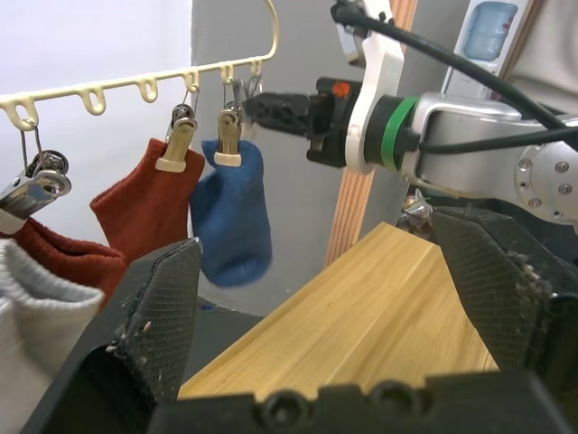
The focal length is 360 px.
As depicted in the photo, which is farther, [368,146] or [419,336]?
[419,336]

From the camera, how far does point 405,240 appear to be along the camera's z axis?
65.8cm

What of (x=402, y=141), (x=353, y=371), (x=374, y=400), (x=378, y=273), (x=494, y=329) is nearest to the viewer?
(x=374, y=400)

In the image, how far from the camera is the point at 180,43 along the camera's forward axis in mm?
1026

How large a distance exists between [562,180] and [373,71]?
12.6 centimetres

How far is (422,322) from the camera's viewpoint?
47.3 centimetres

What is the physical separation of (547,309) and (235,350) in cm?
36.7

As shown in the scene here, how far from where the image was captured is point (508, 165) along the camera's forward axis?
205 millimetres

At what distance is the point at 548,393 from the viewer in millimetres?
51

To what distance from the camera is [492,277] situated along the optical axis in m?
0.075

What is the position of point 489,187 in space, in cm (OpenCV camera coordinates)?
(12.0, -1.5, 21.5)

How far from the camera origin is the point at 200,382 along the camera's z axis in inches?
13.50

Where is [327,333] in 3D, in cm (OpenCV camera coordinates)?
(4.3, 14.9, 43.5)

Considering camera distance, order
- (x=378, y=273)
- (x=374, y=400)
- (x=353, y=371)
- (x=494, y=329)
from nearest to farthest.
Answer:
(x=374, y=400) < (x=494, y=329) < (x=353, y=371) < (x=378, y=273)

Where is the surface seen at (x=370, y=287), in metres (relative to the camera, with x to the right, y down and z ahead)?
(0.116, 0.112, 0.524)

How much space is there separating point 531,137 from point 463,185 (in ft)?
0.155

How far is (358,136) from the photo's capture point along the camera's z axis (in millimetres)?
235

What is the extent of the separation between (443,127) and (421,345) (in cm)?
31.7

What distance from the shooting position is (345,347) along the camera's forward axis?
42.1cm

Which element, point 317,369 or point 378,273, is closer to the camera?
point 317,369

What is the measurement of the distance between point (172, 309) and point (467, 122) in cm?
19.5

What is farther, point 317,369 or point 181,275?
point 317,369

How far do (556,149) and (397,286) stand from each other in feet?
1.243
